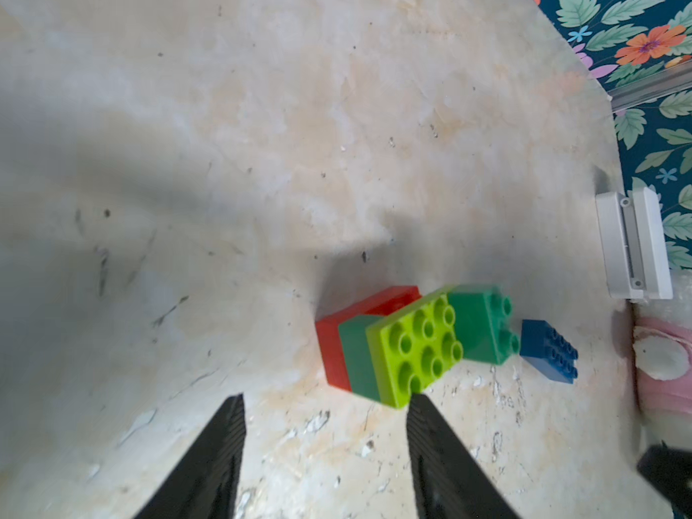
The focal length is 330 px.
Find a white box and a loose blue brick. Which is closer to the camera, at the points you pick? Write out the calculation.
White box: pixel (631, 246), depth ≈ 47.0 cm
Loose blue brick: pixel (548, 351), depth ≈ 28.1 cm
Comparison: 28.1 < 47.0
Closer to the camera: loose blue brick
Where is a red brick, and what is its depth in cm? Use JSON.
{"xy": [330, 344], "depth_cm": 16.6}
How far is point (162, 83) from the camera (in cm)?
14.6
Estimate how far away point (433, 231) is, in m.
0.25
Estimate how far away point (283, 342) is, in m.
0.16
